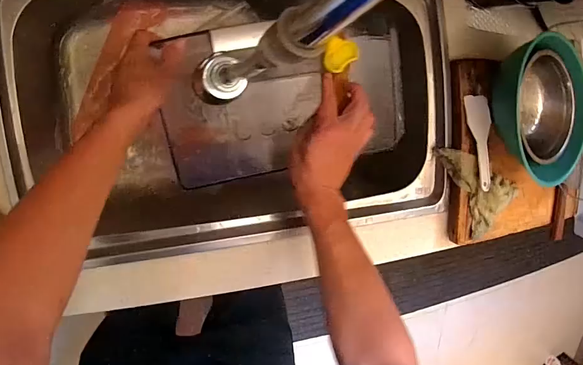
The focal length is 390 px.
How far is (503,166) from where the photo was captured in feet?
1.987

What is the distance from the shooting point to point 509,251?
160.1cm

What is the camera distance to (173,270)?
21.71 inches

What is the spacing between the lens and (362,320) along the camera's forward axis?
0.394 m

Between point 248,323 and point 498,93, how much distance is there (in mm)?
621

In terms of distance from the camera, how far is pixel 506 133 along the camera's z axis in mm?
591

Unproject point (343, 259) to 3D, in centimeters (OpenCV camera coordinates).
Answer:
(6.1, 8.6, 43.8)

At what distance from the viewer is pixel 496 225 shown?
2.073 feet

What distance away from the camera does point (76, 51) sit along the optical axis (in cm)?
58.2

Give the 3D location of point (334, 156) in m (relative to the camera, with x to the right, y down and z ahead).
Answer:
(0.053, -0.032, 0.470)

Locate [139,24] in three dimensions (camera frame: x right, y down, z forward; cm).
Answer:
(-25.5, -29.0, 61.3)

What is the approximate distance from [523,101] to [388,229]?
1.193 feet

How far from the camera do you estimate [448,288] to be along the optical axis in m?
1.607

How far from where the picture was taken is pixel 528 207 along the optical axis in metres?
0.653
